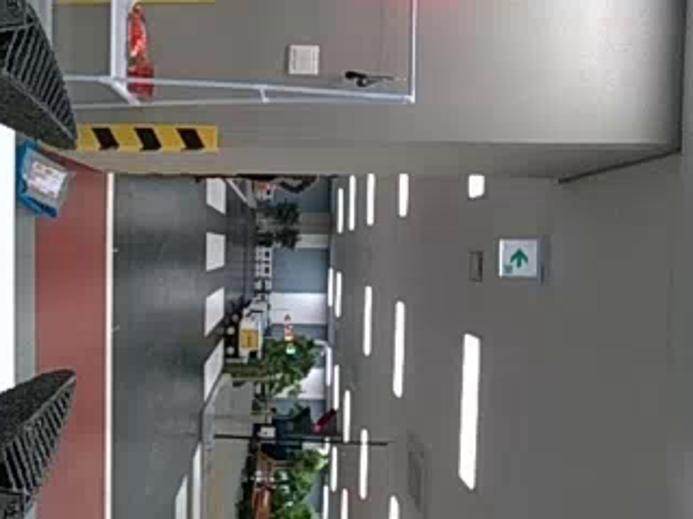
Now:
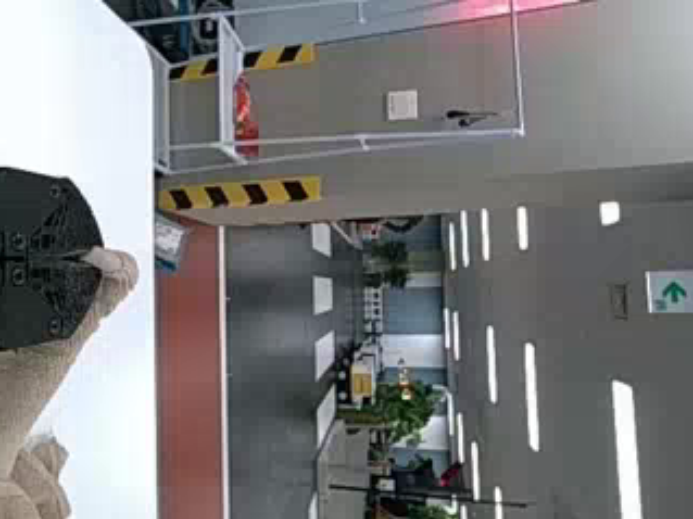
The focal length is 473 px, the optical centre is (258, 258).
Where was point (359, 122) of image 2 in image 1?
[260, 73]
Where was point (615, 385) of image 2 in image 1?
[467, 338]
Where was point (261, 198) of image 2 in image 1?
[154, 144]
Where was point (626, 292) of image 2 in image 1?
[482, 257]
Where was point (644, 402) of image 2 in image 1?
[488, 352]
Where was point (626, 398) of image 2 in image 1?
[474, 349]
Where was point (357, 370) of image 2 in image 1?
[245, 326]
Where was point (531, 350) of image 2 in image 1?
[401, 308]
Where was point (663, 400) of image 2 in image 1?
[502, 350]
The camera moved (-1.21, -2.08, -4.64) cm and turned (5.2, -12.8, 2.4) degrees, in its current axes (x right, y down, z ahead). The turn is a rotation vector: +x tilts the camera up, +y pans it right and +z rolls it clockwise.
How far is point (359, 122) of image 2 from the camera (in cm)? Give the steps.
Match in image 1: (260, 73)
Lens distortion: small
Without the rotation = (260, 73) rotated by (-5.2, 12.8, -2.4) degrees = (359, 115)
Parallax in y = 115 − 122 = -7 px, too small to triangulate
Estimated depth ≈ 204.0 cm
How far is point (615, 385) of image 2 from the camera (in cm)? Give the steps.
Match in image 1: (467, 338)
Lens distortion: small
Without the rotation = (467, 338) rotated by (-5.2, 12.8, -2.4) degrees = (621, 385)
Parallax in x = 621 − 615 = 6 px, too small to triangulate
Estimated depth ≈ 346.1 cm
